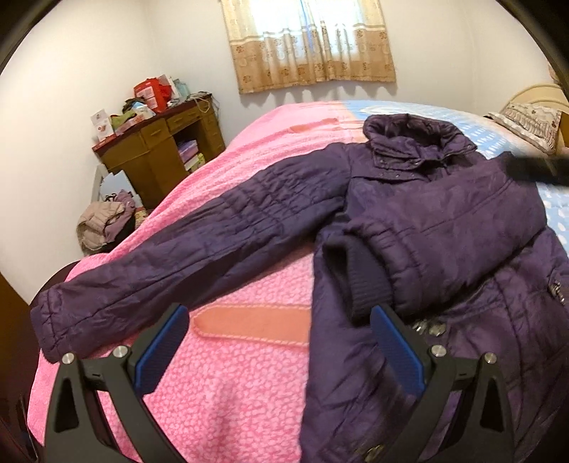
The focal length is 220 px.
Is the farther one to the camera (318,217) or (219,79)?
(219,79)

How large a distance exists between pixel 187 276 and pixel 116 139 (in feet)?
5.007

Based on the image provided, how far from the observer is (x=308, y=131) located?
20.79 inches

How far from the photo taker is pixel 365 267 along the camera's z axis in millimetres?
148

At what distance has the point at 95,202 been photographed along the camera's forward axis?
1130mm

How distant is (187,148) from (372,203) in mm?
1791

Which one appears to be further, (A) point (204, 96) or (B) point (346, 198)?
(A) point (204, 96)

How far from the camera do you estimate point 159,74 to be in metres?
1.526

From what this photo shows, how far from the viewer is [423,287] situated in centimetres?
12.5

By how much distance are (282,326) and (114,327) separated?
0.553 feet

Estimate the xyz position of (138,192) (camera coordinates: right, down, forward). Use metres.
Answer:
(-1.057, -0.369, 1.362)

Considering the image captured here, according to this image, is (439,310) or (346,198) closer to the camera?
(439,310)

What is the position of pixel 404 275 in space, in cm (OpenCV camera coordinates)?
(8.6, 2.3, 13.0)

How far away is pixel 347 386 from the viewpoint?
11.1cm

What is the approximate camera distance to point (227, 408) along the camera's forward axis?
12.8cm

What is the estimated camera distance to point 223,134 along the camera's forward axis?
2055 mm

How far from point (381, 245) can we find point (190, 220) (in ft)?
0.665
